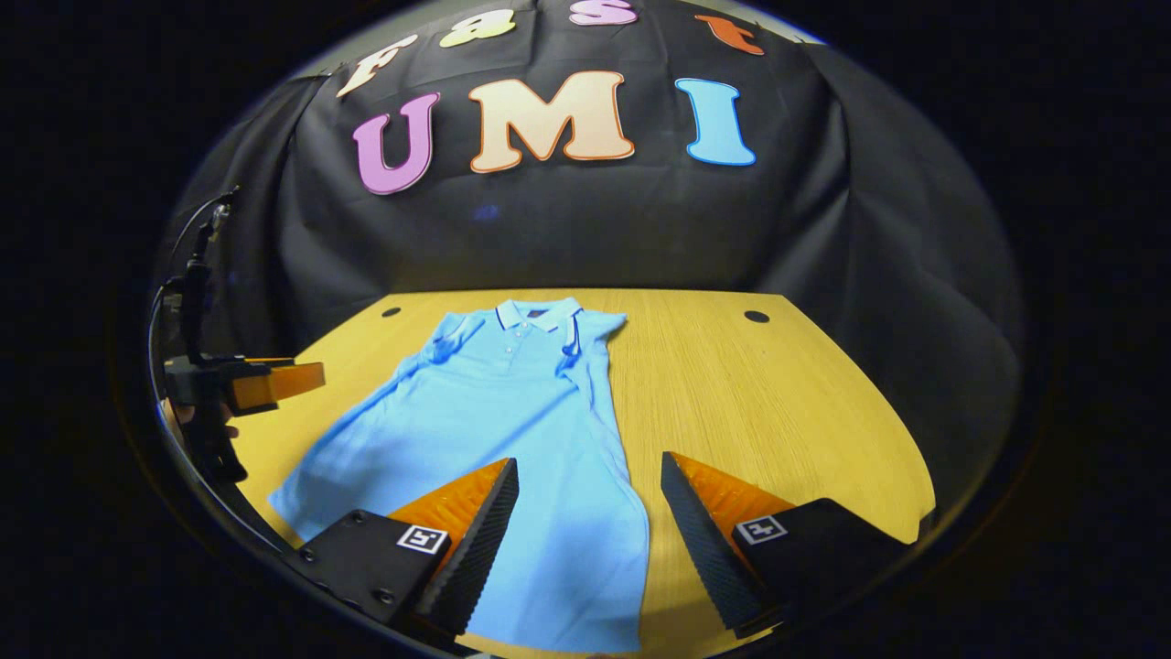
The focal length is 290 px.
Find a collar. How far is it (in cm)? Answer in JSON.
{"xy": [514, 309], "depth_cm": 57.2}
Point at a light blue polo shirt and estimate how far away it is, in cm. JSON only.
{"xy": [498, 394], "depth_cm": 36.4}
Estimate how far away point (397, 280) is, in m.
0.679
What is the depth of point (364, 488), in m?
0.214
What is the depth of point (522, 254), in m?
0.644
